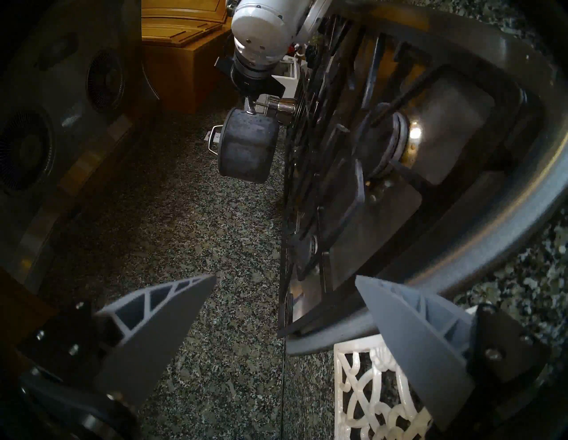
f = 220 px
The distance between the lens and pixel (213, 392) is 38 cm.
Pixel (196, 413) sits 34 cm from the camera.
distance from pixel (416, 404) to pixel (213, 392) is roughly 41 cm
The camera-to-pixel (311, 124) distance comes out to 47 cm.
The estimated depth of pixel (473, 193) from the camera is 9 cm.
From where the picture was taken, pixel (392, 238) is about 14 cm away.
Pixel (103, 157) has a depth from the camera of 60 cm.
